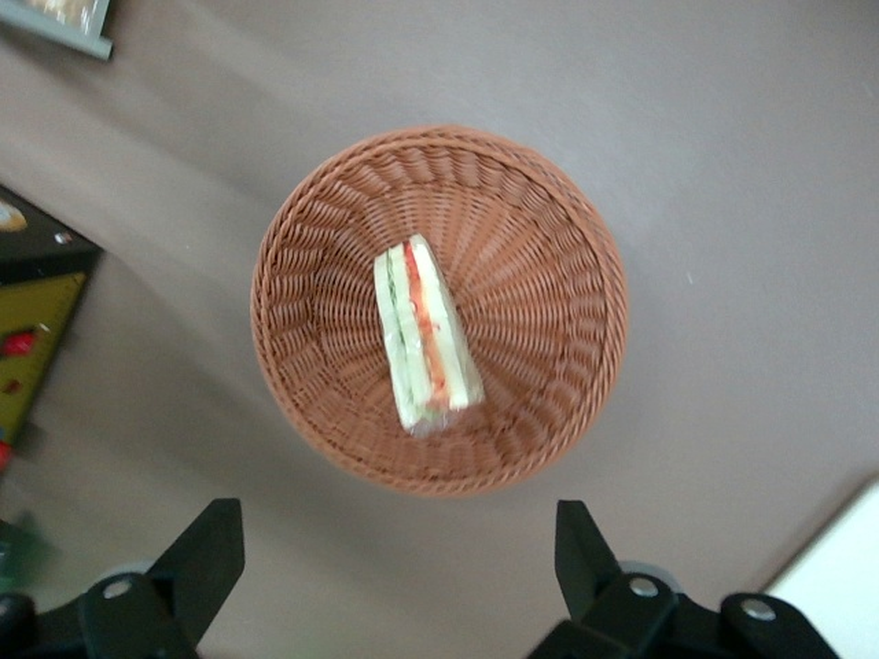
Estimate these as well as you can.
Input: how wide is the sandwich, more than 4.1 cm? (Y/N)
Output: Y
